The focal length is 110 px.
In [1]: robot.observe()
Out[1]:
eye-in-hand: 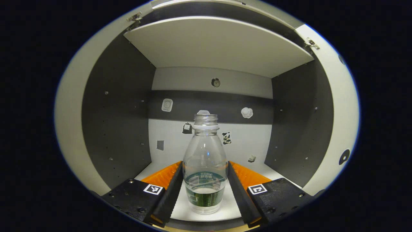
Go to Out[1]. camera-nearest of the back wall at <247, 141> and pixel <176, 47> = pixel <176, 47>
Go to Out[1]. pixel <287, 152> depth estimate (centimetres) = 24
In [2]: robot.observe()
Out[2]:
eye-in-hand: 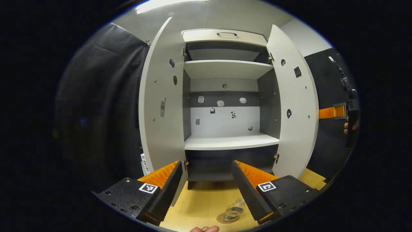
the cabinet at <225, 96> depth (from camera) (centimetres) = 67
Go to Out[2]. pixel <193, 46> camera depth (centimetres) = 45
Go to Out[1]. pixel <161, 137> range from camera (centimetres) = 33
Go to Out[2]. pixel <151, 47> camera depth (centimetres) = 16
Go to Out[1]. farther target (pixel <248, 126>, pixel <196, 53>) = pixel <248, 126>
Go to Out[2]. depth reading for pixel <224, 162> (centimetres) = 59
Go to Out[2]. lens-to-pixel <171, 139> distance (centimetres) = 28
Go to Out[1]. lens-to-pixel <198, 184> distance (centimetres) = 10
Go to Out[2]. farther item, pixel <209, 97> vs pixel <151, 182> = pixel <209, 97>
